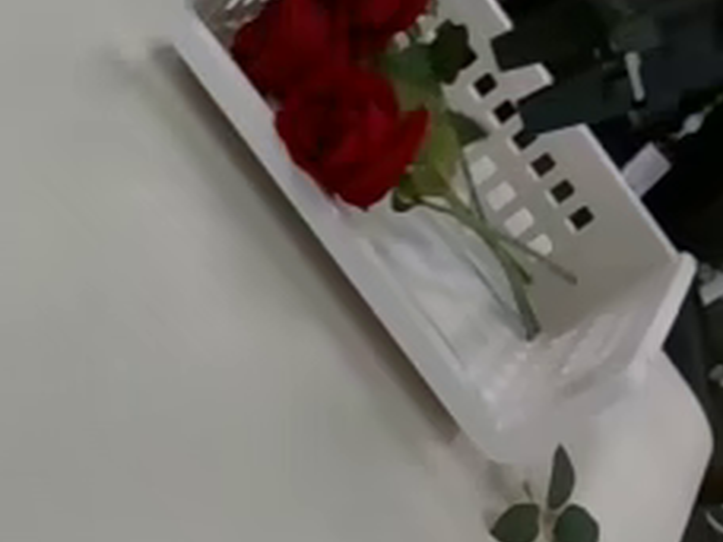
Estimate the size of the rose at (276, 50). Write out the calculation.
Physical size ≈ 6.1 cm
Edges: (248, 72), (327, 14)
Size in the image = √((327 − 248)² + (72 − 14)²) = 98 px
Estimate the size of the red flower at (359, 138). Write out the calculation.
Physical size ≈ 8.2 cm
Edges: (299, 91), (403, 173)
Size in the image = √((403 − 299)² + (173 − 91)²) = 132 px
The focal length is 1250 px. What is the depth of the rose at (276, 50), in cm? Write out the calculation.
Depth = focal length × physical size ÷ size in the image = 1250 × 6.1 ÷ 98 = 77.8 cm
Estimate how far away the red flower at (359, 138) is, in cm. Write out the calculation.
Depth = focal length × physical size ÷ size in the image = 1250 × 8.2 ÷ 132 = 77.7 cm
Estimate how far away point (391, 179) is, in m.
0.77
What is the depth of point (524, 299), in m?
0.94
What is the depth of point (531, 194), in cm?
95.7
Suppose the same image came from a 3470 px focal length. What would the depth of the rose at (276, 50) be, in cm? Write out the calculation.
Depth = focal length × physical size ÷ size in the image = 3470 × 6.1 ÷ 98 = 216.0 cm
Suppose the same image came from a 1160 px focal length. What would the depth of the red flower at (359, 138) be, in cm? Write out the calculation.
Depth = focal length × physical size ÷ size in the image = 1160 × 8.2 ÷ 132 = 72.1 cm
